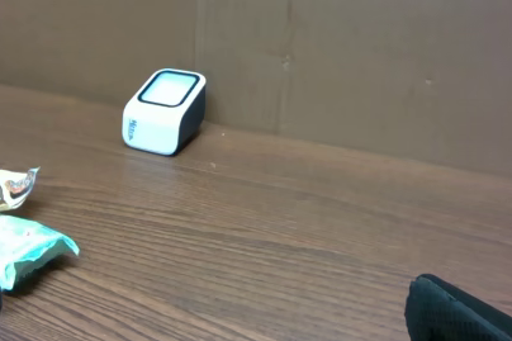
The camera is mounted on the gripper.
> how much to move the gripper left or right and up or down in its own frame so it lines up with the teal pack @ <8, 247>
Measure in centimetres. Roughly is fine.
Move 17 centimetres to the left and 15 centimetres down.
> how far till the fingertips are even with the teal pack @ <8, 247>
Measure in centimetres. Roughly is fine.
Still 20 centimetres.
